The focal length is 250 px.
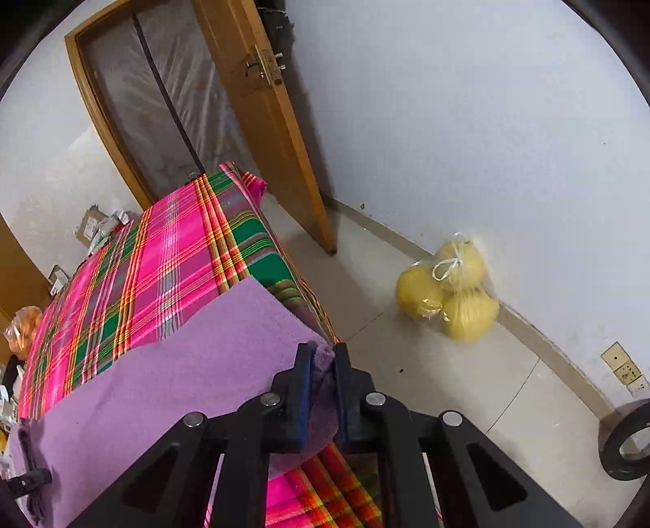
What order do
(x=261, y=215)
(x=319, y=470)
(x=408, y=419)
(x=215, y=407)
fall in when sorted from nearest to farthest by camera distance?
(x=408, y=419), (x=319, y=470), (x=215, y=407), (x=261, y=215)

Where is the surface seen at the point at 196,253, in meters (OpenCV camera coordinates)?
(-0.136, -0.034, 0.247)

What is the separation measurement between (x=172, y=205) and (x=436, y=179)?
72.5 cm

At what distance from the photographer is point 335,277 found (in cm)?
110.7

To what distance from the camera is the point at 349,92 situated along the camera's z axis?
71.6cm

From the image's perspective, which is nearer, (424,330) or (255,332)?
(255,332)

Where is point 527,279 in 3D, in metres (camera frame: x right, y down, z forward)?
(0.595, -0.016, 0.542)

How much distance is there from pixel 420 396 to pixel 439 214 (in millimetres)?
602

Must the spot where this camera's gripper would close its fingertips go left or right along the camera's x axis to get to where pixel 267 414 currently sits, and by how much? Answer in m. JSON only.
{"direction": "left", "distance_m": 0.018}

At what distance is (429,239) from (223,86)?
1691mm

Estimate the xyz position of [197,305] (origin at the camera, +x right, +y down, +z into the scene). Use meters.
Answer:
(-0.105, 0.017, 0.192)

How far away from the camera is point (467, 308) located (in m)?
0.651

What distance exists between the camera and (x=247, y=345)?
0.458 feet

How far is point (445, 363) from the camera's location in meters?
0.725

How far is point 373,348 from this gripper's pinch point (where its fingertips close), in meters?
0.763

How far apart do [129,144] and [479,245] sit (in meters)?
2.028

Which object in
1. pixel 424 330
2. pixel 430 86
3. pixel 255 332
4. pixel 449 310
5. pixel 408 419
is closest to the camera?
pixel 408 419

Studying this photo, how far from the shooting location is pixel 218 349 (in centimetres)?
14.3

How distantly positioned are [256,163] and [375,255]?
1171 millimetres

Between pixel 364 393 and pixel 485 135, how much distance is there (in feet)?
2.161

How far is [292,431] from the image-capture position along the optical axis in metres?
0.067

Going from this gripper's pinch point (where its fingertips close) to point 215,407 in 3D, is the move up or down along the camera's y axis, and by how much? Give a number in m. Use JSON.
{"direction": "down", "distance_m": 0.032}

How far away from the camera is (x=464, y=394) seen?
63.9 cm

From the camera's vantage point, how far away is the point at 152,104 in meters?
1.043

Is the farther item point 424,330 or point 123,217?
point 123,217

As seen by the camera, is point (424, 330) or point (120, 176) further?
point (120, 176)

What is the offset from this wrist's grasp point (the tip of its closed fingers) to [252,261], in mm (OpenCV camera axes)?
(-61, -57, 79)
